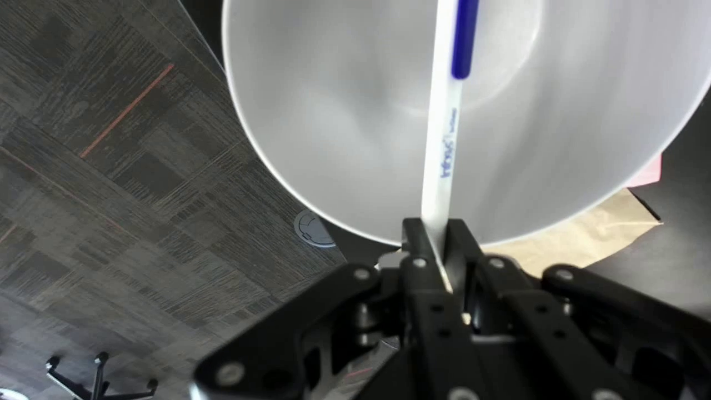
Prompt: Please determine how far apart the bowl seen at (333, 138) and the pen seen at (442, 138) are.
Response: Straight line: 0.07m.

Prompt: Please determine how far apart the surface at (11, 210) and the surface at (58, 297) are.
Response: Straight line: 0.62m.

Prompt: Please determine how far apart the surface at (250, 216) and the surface at (201, 48) are.
Response: Straight line: 0.68m.

Prompt: Please determine how far apart the surface at (377, 151) and the surface at (78, 361) are.
Response: Straight line: 3.10m.

